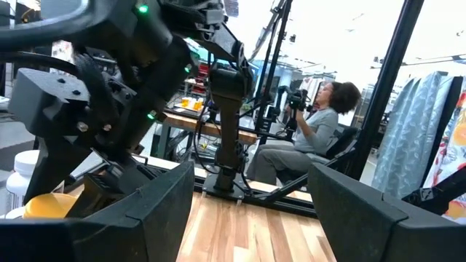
Prompt: In a Cartesian frame with y pointing up over the image, would subtracting the y of the yellow cap at (44, 210) from the y of the white bottle at (26, 159) give a positive or negative number?
Response: positive

Prompt: Hooking the yellow cap at (44, 210) and towing it leftward across the picture would take it which way, away from the centre or toward the centre?
Response: away from the centre

Prompt: If your eyes travel down the frame, which of the yellow cap at (44, 210) or the white bottle at (26, 159) is the final one they meet?
Response: the yellow cap

Prompt: After a vertical flip (top swapped with bottom), which half of the image would the white bottle at (26, 159) be in, right or left?
Response: left

